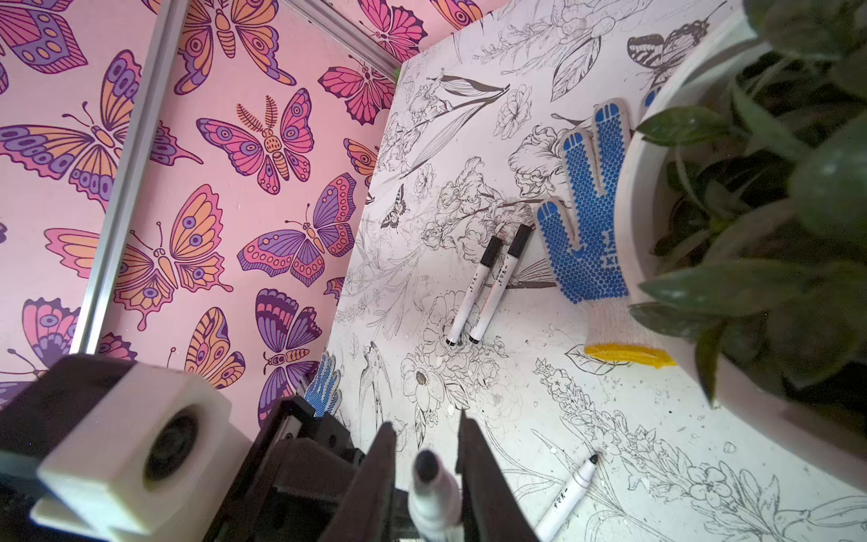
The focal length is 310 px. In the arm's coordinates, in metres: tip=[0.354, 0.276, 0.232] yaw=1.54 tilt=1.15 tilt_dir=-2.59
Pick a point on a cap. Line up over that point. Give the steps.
Cap: at (525, 230)
Going straight down, the gripper lands at: (651, 415)
Offset right in the image ≈ -0.069 m
Offset up in the image ≈ 0.168 m
Image right, in the arm's axes = (cos(yaw), sin(yaw)) = (cos(1.54), sin(1.54)) = (0.031, 1.000)
Image up, in the arm's axes = (-sin(yaw), cos(yaw)) = (-1.000, 0.031)
Move = offset right × image right + offset up × image up = -0.069 × (0.031, 1.000) + 0.168 × (-1.000, 0.031) = (-0.170, -0.064) m
Goal = tip + move = (0.354, 0.276) + (-0.170, -0.064) = (0.184, 0.212) m
Length of the move = √((-0.170)² + (-0.064)²) = 0.182 m
Lined up already (within 0.02 m)? 0.182 ≥ 0.02, so no
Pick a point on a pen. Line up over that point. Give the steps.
Pen: at (495, 243)
Going straight down, the gripper lands at: (651, 415)
Offset right in the image ≈ -0.110 m
Offset up in the image ≈ 0.170 m
Image right, in the arm's axes = (cos(yaw), sin(yaw)) = (cos(1.54), sin(1.54)) = (0.031, 1.000)
Image up, in the arm's axes = (-sin(yaw), cos(yaw)) = (-1.000, 0.031)
Move = offset right × image right + offset up × image up = -0.110 × (0.031, 1.000) + 0.170 × (-1.000, 0.031) = (-0.173, -0.105) m
Goal = tip + move = (0.354, 0.276) + (-0.173, -0.105) = (0.181, 0.171) m
Length of the move = √((-0.173)² + (-0.105)²) = 0.202 m
Lined up already (within 0.02 m)? 0.202 ≥ 0.02, so no
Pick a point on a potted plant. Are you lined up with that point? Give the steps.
Potted plant: at (745, 164)
Going straight down, the gripper lands at: (651, 415)
Offset right in the image ≈ 0.090 m
Offset up in the image ≈ 0.080 m
Image right, in the arm's axes = (cos(yaw), sin(yaw)) = (cos(1.54), sin(1.54)) = (0.031, 1.000)
Image up, in the arm's axes = (-sin(yaw), cos(yaw)) = (-1.000, 0.031)
Move = offset right × image right + offset up × image up = 0.090 × (0.031, 1.000) + 0.080 × (-1.000, 0.031) = (-0.077, 0.092) m
Goal = tip + move = (0.354, 0.276) + (-0.077, 0.092) = (0.277, 0.368) m
Length of the move = √((-0.077)² + 0.092²) = 0.120 m
Lined up (within 0.02 m)? 0.120 ≥ 0.02, so no
